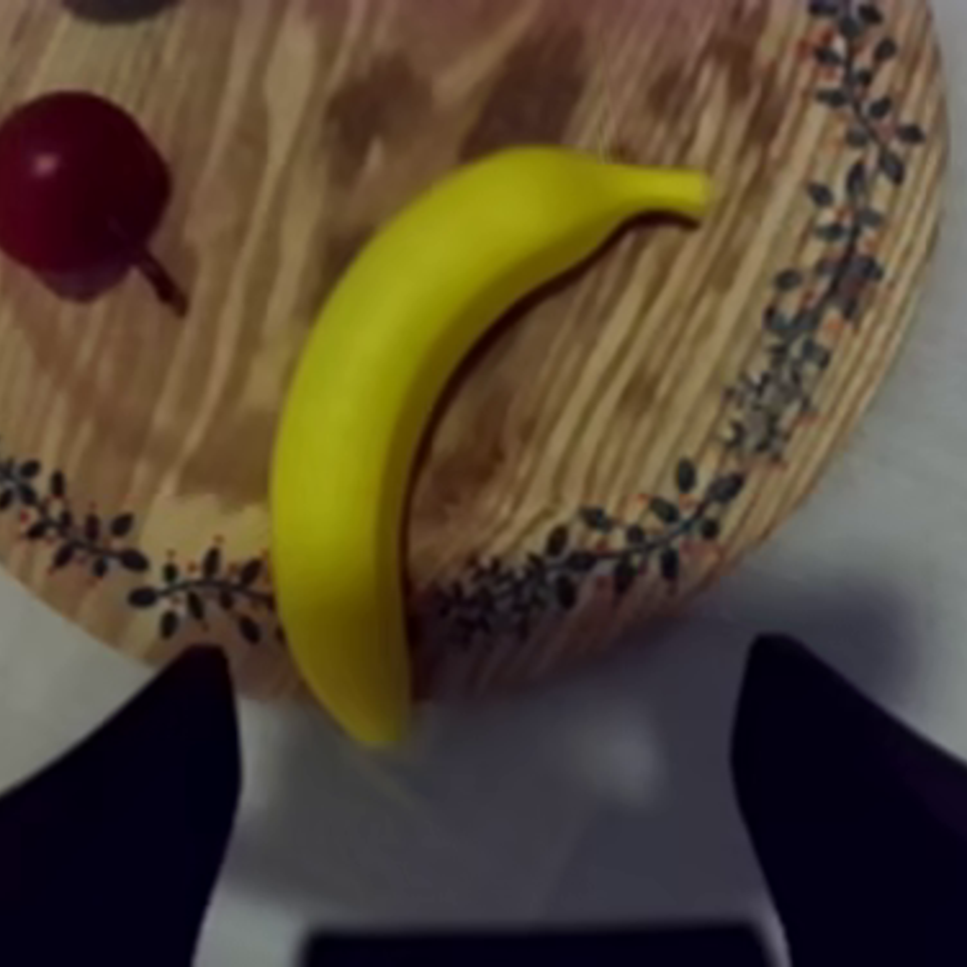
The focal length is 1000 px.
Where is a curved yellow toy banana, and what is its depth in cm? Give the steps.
Pixel: (407, 438)
Edges: (288, 646), (576, 153)
Apparent size = √((576 - 288)² + (646 - 153)²) = 571 px
Physical size ≈ 13.6 cm
Distance from the camera = focal length × physical size / apparent size = 1000 × 13.6 / 571 = 23.8 cm
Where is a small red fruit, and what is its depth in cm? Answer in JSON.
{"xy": [73, 189], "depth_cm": 23.8}
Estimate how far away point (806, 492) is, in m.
0.235
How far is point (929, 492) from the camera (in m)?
0.240
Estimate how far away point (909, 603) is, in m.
0.241
